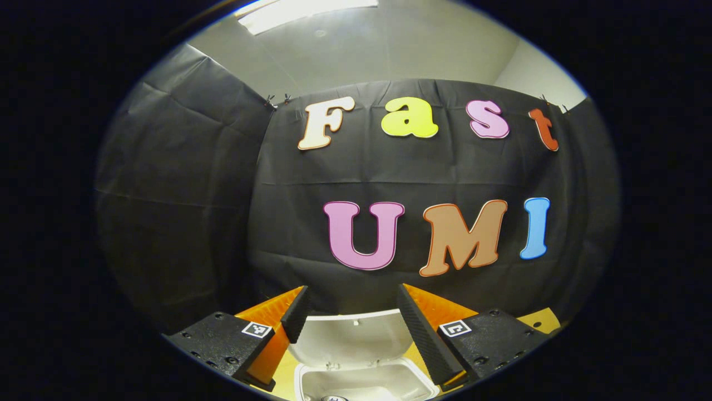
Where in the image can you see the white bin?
(361, 382)

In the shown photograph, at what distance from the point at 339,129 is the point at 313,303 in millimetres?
900

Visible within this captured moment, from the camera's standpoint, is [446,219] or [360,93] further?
[360,93]

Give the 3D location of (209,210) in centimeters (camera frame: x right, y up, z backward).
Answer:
(-52.9, -3.6, -47.4)

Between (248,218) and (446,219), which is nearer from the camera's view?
(446,219)

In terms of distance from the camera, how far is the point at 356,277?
2.046ft

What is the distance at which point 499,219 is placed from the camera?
0.45m

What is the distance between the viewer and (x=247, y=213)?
27.29 inches

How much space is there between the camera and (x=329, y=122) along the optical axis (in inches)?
27.10

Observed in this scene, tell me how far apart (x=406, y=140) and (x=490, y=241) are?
51.2cm

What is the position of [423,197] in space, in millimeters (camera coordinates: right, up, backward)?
(222, 15, -549)

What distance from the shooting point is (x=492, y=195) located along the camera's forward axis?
18.49 inches

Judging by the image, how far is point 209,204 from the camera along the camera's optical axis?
471mm

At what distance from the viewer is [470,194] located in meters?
0.50

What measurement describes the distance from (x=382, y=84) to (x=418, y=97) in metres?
0.20

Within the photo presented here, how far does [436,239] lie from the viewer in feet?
1.71

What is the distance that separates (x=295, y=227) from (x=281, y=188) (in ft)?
0.68

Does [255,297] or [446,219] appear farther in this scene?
[255,297]
